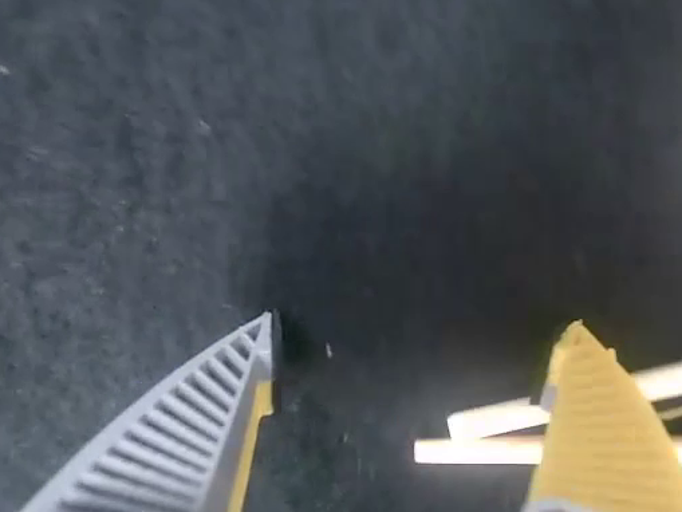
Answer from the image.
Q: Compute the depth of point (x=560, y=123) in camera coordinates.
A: The distance from the camera to point (x=560, y=123) is 12.5 cm.
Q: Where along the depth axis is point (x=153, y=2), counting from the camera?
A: The distance between the lens and point (x=153, y=2) is 12.0 cm.
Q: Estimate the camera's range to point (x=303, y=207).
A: Point (x=303, y=207) has a depth from the camera of 13.0 cm.
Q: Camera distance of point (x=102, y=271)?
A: Point (x=102, y=271) sits 13.5 cm from the camera.
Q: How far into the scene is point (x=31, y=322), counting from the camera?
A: Point (x=31, y=322) appears at a camera distance of 13.9 cm.
